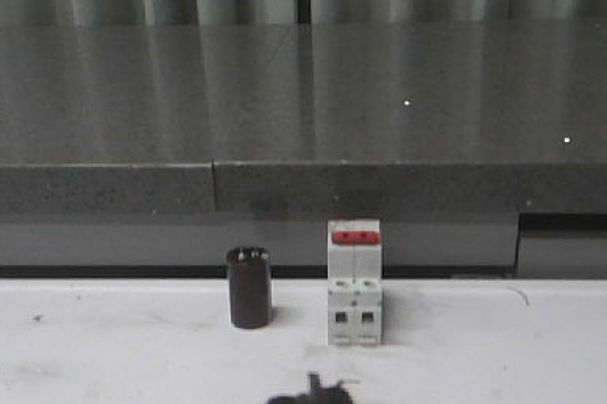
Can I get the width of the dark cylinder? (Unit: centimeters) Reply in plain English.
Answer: Close to 2.7 cm.
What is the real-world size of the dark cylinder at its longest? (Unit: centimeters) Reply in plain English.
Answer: Around 5.7 cm, longest side.
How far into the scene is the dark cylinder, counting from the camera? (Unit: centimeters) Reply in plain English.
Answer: 51.6 cm.
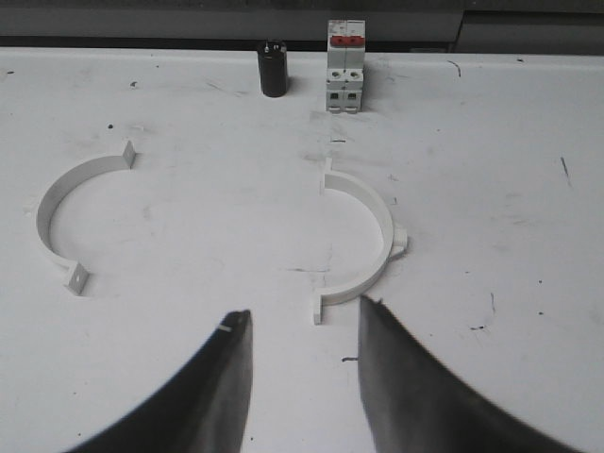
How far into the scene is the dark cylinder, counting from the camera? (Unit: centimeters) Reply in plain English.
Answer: 45.7 cm.
